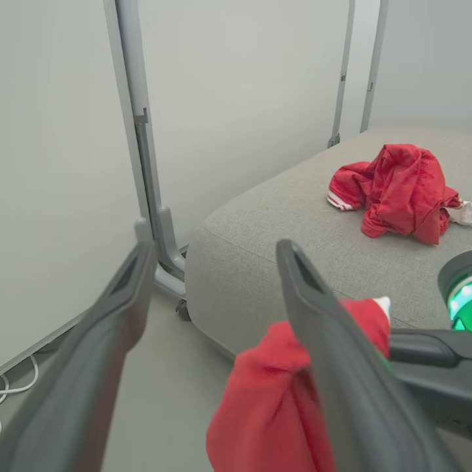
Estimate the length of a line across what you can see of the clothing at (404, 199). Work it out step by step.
True span: about 16.0 cm
Opposite edges: (362, 162), (442, 232)
Apparent span = sqrt((442 - 362)^2 + (232 - 162)^2) = 106 px
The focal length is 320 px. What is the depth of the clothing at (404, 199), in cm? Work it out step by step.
Distance = focal length * true span / apparent span = 320 * 16.0 / 106 = 48.3 cm
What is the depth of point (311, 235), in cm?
50.5
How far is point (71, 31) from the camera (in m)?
0.57
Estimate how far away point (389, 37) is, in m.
1.27
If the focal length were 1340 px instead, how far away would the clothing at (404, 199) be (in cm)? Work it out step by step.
Distance = focal length * true span / apparent span = 1340 * 16.0 / 106 = 202.3 cm
